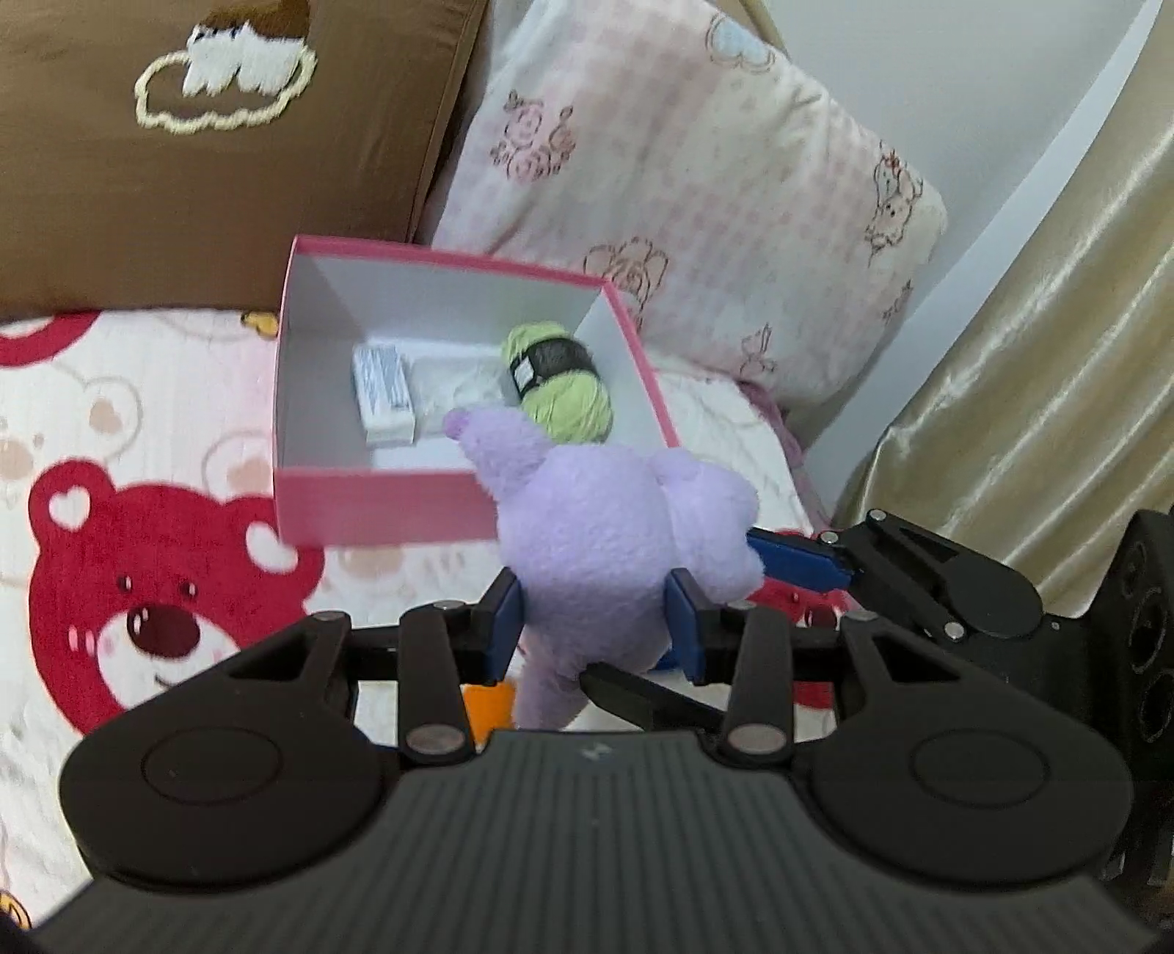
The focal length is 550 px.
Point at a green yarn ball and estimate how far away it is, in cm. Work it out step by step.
Location: (562, 382)
Opposite edges: (519, 398), (597, 370)
Size in pixels = √((597 - 519)² + (398 - 370)²) = 83 px
True size ≈ 7.3 cm
Depth = focal length · true size / size in pixels = 550 · 7.3 / 83 = 48.4 cm
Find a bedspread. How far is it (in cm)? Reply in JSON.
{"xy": [147, 412], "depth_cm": 32.6}
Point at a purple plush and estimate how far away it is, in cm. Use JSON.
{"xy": [610, 544], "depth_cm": 14.4}
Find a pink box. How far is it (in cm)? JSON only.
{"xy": [382, 507], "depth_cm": 32.6}
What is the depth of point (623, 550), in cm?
14.4
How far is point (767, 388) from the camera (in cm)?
70.4
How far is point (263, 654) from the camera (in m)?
0.07
